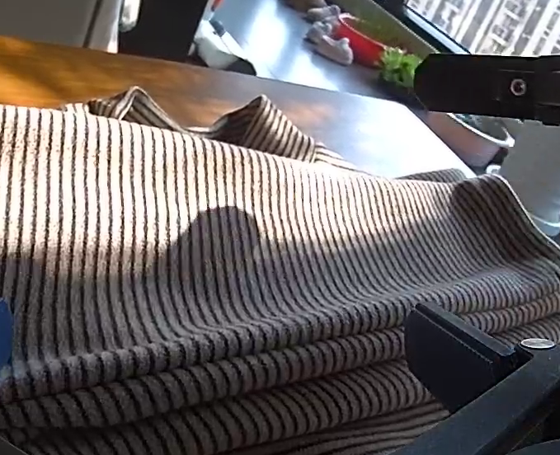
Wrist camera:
**Question:** how far between the spot at pixel <89, 316> and the spot at pixel <134, 47>
Measure in cm.
**Answer:** 124.0 centimetres

**Question:** Distance between the spot at pixel <273, 18> and the spot at pixel <212, 257> please
Measure in cm.
**Answer:** 262.4 centimetres

**Question:** 6.3 centimetres: is the spot at pixel <89, 316> farther than that from the camera?
**Answer:** yes

**Question:** the spot at pixel <273, 18> vs the spot at pixel <332, 411>, which is further away
**Answer:** the spot at pixel <273, 18>

**Question:** Between the spot at pixel <311, 133> and the spot at pixel <134, 47>, which is at greater depth?
**Answer:** the spot at pixel <134, 47>

**Question:** Quick one: depth of the spot at pixel <212, 257>? Measure in cm.
**Answer:** 18.1 centimetres

**Question:** what is distance of the spot at pixel <185, 248> to the camera
Measure in cm.
**Answer:** 17.8 centimetres

